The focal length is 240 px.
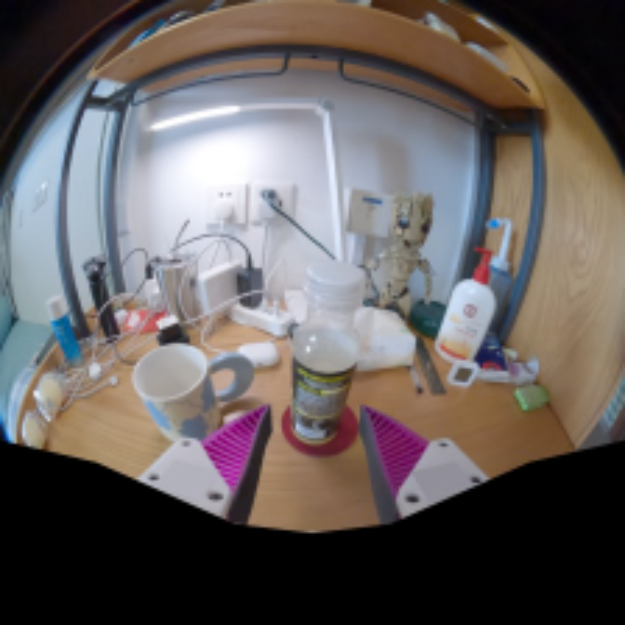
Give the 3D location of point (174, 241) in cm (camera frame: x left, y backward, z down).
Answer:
(36.2, -53.9, -18.1)

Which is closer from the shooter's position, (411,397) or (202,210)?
(411,397)

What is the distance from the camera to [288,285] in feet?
2.040

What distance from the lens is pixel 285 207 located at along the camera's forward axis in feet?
1.718

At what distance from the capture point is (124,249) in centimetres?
52.4

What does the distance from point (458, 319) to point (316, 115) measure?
1.740 ft

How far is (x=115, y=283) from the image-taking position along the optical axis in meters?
0.519

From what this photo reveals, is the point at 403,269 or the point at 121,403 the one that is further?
the point at 403,269

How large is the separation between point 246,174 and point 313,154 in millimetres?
159

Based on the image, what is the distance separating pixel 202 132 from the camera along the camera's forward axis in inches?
16.23

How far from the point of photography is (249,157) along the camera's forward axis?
46.2 cm

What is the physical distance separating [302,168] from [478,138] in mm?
509

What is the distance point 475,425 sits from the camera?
28.0cm

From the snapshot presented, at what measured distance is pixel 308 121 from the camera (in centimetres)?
42.8

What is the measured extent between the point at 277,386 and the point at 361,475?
0.186 m

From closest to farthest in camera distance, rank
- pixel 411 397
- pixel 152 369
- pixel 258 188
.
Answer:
pixel 152 369, pixel 411 397, pixel 258 188

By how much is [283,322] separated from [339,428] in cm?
23.5

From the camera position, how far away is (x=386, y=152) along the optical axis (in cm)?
47.1

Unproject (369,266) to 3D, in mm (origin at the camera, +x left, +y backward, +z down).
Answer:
(-113, -480, -90)

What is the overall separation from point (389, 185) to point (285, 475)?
0.608 m

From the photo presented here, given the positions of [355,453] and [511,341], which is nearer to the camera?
[355,453]

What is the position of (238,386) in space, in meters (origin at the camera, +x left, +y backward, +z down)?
(0.099, -0.300, 0.099)

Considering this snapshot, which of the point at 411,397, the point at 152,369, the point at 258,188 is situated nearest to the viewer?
the point at 152,369
